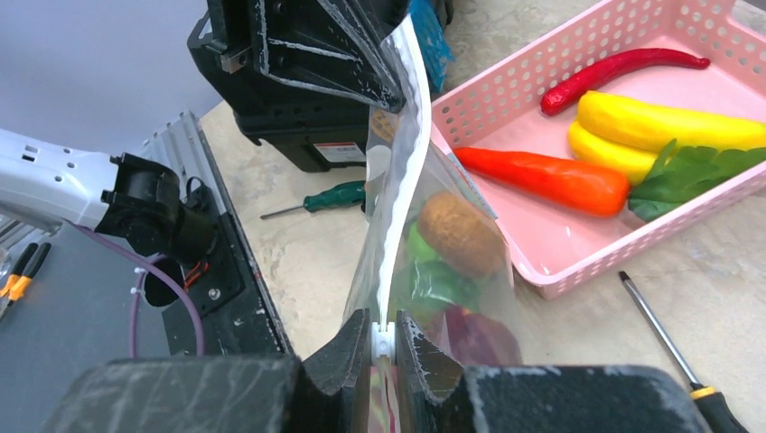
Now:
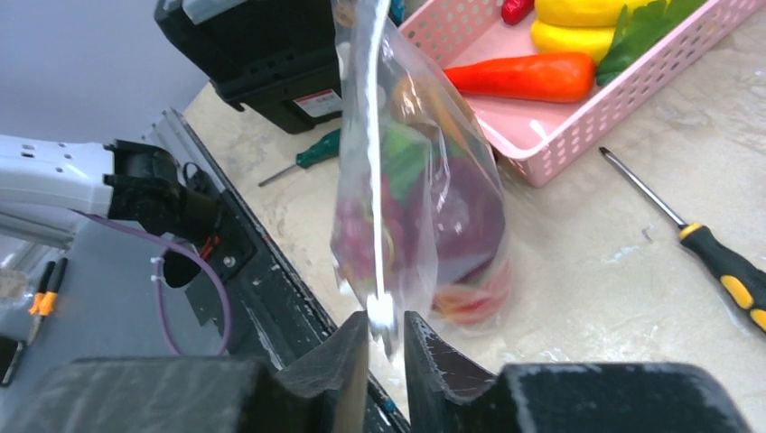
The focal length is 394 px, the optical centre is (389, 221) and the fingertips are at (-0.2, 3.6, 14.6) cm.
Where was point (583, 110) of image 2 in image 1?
[610, 249]
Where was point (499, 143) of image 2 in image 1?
[515, 254]
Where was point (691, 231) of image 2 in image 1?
[704, 394]
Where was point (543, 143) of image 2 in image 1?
[561, 275]
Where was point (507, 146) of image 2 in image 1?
[523, 261]
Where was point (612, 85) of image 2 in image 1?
[649, 226]
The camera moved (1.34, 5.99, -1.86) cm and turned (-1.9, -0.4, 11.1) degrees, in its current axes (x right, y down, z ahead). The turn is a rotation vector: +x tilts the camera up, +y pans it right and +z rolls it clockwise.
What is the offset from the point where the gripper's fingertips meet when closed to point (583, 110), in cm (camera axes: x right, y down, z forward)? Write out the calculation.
Match in image 1: (610, 249)
Lens distortion: small
Without the rotation = (610, 249) rotated by (1.9, 0.4, -11.1) degrees = (614, 193)
Disparity in y = 193 - 110 = 83 px
Pixels from centre = 193 - 221 = -28 px
Depth = (focal length * move down - pixels from centre * move ahead) / disparity = (394 * 5.99 - (-28) * (-1.86)) / 83 = (2360.06 - 52.08) / 83 = 2307.98 / 83 = 27.8 cm
Right of the camera = (x - centre x) * depth / focal length = (583 - 389) * 27.8 / 394 = 13.7 cm
Down from the camera = (y - centre y) * depth / focal length = (110 - 221) * 27.8 / 394 = -7.8 cm
From the fingertips = (right, down, depth) - fingertips = (13.7, -7.8, 27.8) - (-0.2, 3.6, 14.6) = (13.9, -11.4, 13.2) cm
Is that point where the fingertips would close? no
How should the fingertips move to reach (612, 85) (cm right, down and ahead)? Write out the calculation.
Match in image 1: (649, 226)
Lens distortion: small
Without the rotation = (649, 226) rotated by (1.9, 0.4, -11.1) degrees = (648, 162)
Disparity in y = 162 - 85 = 77 px
Pixels from centre = 162 - 221 = -59 px
Depth = (focal length * move down - pixels from centre * move ahead) / disparity = (394 * 5.99 - (-59) * (-1.86)) / 77 = (2360.06 - 109.74) / 77 = 2250.32 / 77 = 29.2 cm
Right of the camera: about 16.8 cm
Down from the camera: about -10.3 cm
From the fingertips = (right, down, depth) - fingertips = (16.8, -10.3, 29.2) - (-0.2, 3.6, 14.6) = (17.0, -13.9, 14.6) cm
Is that point where the fingertips would close? no
